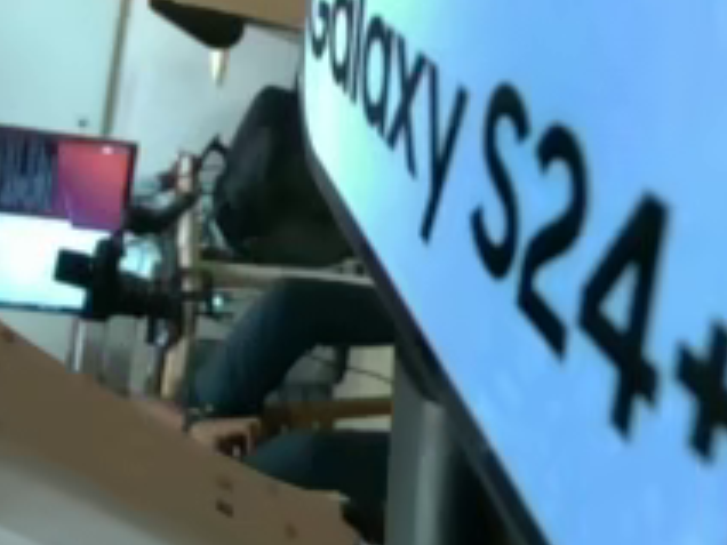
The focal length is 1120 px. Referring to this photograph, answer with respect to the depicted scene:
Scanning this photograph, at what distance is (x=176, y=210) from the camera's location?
2.41 metres

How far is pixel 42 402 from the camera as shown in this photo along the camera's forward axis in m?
0.33

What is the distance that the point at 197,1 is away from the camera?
816 millimetres

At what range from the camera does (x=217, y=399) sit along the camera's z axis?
6.363ft

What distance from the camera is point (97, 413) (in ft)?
1.13
